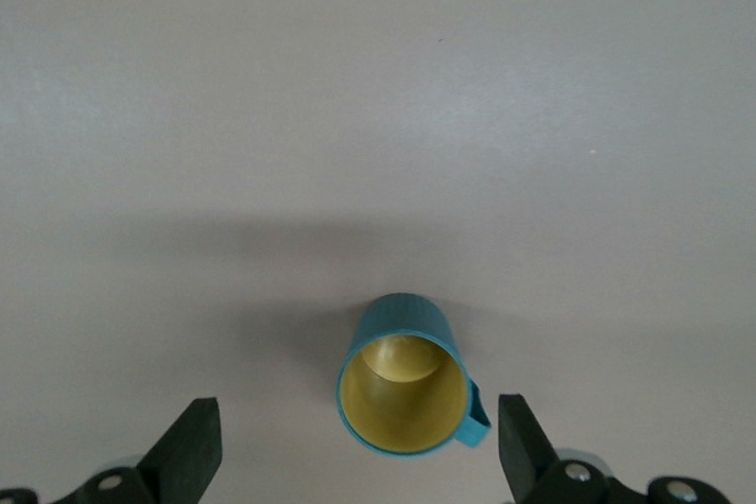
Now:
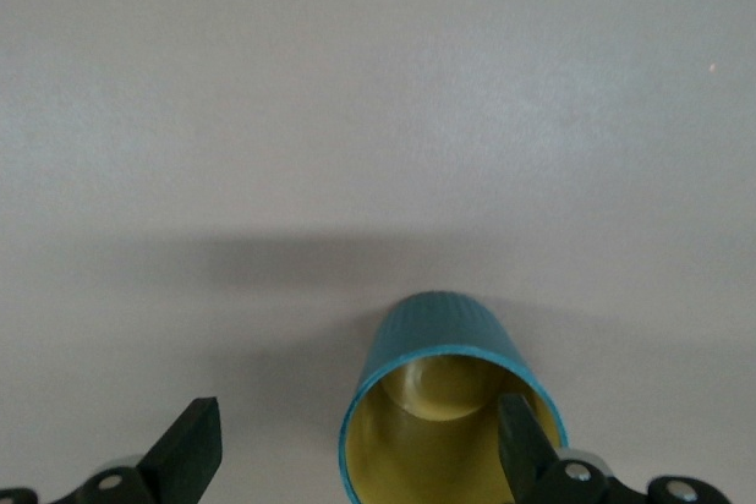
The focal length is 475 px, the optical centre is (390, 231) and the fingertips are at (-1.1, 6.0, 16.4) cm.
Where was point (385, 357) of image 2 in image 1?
[366, 334]
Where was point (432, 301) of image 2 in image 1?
[399, 299]
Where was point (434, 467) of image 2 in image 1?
[395, 409]
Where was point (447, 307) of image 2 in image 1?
[409, 304]
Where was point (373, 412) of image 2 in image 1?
[355, 372]
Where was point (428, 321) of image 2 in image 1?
[396, 312]
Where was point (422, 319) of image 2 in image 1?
[392, 311]
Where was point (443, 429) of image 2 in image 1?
[402, 387]
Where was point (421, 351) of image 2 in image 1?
[390, 333]
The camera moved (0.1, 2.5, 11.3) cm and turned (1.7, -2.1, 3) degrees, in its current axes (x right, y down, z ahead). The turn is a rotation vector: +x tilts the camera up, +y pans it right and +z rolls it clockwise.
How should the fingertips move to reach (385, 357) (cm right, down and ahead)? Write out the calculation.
Match in image 1: (366, 334)
Lens distortion: small
Without the rotation = (366, 334) rotated by (-1.7, 2.1, -3) degrees = (389, 349)
Disparity in y = 349 − 357 = -8 px, too small to triangulate
Depth ≈ 17.4 cm
Right of the camera = (x − centre x) × depth ÷ focal length = (385 − 390) × 17.4 ÷ 475 = -0.2 cm
Down from the camera = (y − centre y) × depth ÷ focal length = (357 − 231) × 17.4 ÷ 475 = 4.6 cm
From the fingertips = (right, down, depth) − fingertips = (-0.2, 4.6, 17.4) − (-1.1, 6.0, 16.4) = (0.9, -1.4, 1.0) cm
Between the fingers? maybe
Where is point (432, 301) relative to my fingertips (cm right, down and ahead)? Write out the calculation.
Match in image 1: (399, 299)
Lens distortion: small
Without the rotation = (399, 299) rotated by (-1.7, 2.1, -3) degrees = (420, 313)
Disparity in x = 420 − 432 = -12 px
Pixels from centre = 420 − 390 = 30 px
Depth = (focal length × move right − pixels from centre × move ahead) ÷ disparity = (475 × 0.1 − 30 × 11.3) ÷ (-12) = (47.5 − 339) ÷ (-12) = -291.5 ÷ (-12) = 24.3 cm
Right of the camera = (x − centre x) × depth ÷ focal length = (432 − 390) × 24.3 ÷ 475 = 2.1 cm
Down from the camera = (y − centre y) × depth ÷ focal length = (301 − 231) × 24.3 ÷ 475 = 3.6 cm
From the fingertips = (right, down, depth) − fingertips = (2.1, 3.6, 24.3) − (-1.1, 6.0, 16.4) = (3.2, -2.4, 7.9) cm
Between the fingers? no
